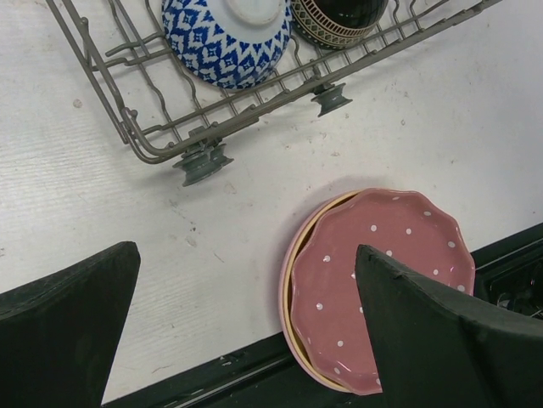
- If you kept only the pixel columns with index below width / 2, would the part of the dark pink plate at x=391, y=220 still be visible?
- No
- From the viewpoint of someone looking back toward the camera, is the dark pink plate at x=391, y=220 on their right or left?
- Left
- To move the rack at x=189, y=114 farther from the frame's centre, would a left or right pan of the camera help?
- Right
